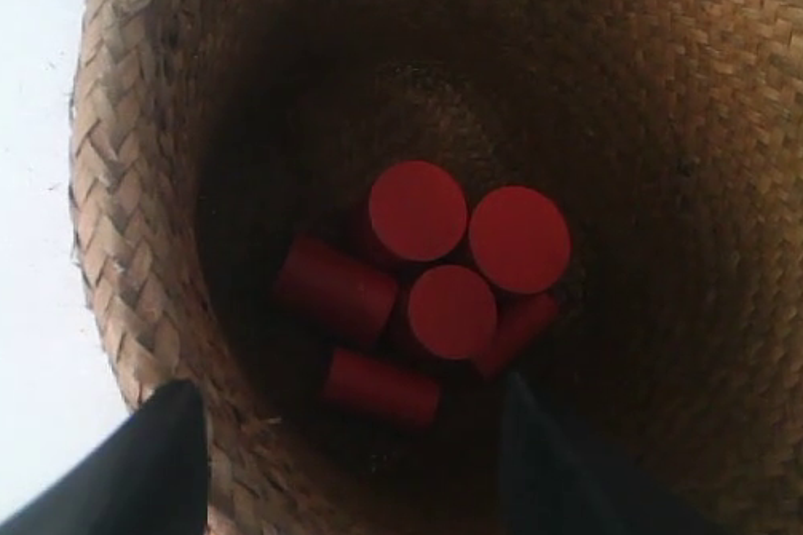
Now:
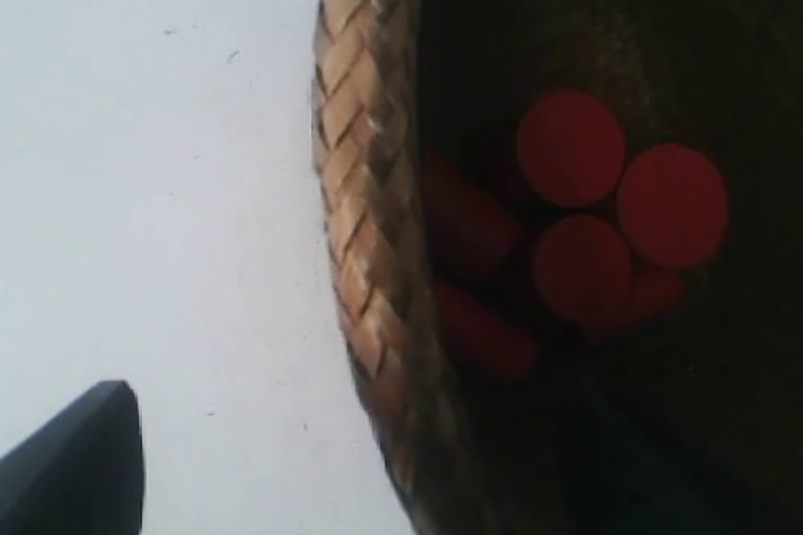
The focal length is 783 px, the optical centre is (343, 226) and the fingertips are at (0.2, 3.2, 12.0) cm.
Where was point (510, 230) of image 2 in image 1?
[386, 289]
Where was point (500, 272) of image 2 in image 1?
[386, 331]
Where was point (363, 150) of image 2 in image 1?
[115, 287]
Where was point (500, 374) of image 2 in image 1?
[409, 421]
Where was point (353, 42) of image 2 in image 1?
[93, 210]
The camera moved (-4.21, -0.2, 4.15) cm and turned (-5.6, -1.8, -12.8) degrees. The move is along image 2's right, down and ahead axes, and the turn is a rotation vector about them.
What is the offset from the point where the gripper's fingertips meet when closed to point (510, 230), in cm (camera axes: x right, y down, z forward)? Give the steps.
In image 1: (386, 289)
Lens distortion: small
Corrected for the turn = (386, 289) rotated by (5.6, 1.8, 12.8) degrees = (404, 224)
Shift in x = 404 - 510 = -106 px
Pixels from centre = 404 - 343 = 61 px
Depth = (focal length * move right - pixels from centre * move ahead) / shift = (783 * (-4.21) - 61 * 4.15) / (-106) = (-3296.43 - 253.15) / (-106) = -3549.58 / (-106) = 33.5 cm
Right of the camera = (x - centre x) * depth / focal length = (510 - 343) * 33.5 / 783 = 7.1 cm
Down from the camera = (y - centre y) * depth / focal length = (230 - 226) * 33.5 / 783 = 0.2 cm
Offset = (right, down, depth) - fingertips = (7.1, 0.2, 33.5) - (0.2, 3.2, 12.0) = (6.9, -3.0, 21.5) cm
Would the fingertips close on that exact spot? no
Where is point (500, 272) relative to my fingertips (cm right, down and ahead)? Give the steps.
In image 1: (386, 331)
Lens distortion: small
Corrected for the turn = (386, 331) rotated by (5.6, 1.8, 12.8) degrees = (394, 264)
Shift in x = 394 - 500 = -106 px
Pixels from centre = 394 - 343 = 51 px
Depth = (focal length * move right - pixels from centre * move ahead) / shift = (783 * (-4.21) - 51 * 4.15) / (-106) = (-3296.43 - 211.65) / (-106) = -3508.08 / (-106) = 33.1 cm
Right of the camera = (x - centre x) * depth / focal length = (500 - 343) * 33.1 / 783 = 6.6 cm
Down from the camera = (y - centre y) * depth / focal length = (272 - 226) * 33.1 / 783 = 1.9 cm
Offset = (right, down, depth) - fingertips = (6.6, 1.9, 33.1) - (0.2, 3.2, 12.0) = (6.4, -1.3, 21.1) cm
Would the fingertips close on that exact spot? no
